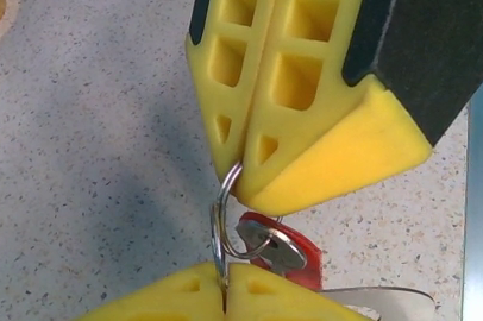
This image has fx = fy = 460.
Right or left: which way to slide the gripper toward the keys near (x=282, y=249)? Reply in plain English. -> Aligning the TCP with the keys near (x=282, y=249) requires a shift to the right.
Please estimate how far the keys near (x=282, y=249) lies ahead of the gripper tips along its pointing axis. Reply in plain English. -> Looking down the gripper's axis, the fingertips are behind the keys near (x=282, y=249) by 1.9 cm.
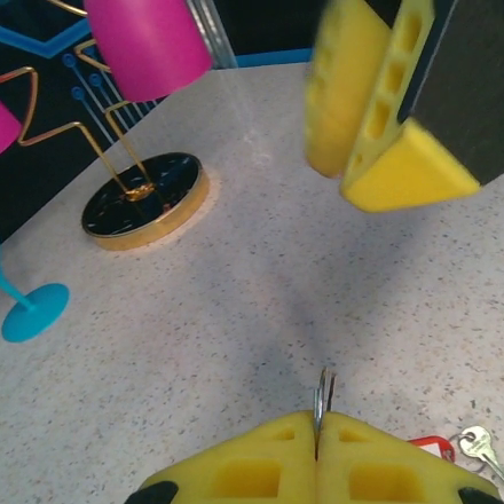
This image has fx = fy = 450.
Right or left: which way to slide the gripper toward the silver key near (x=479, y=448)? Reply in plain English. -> Aligning the TCP with the silver key near (x=479, y=448) requires a shift to the right.
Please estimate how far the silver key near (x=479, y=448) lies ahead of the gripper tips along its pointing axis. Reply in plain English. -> Looking down the gripper's axis, the fingertips are behind the silver key near (x=479, y=448) by 11.3 cm.
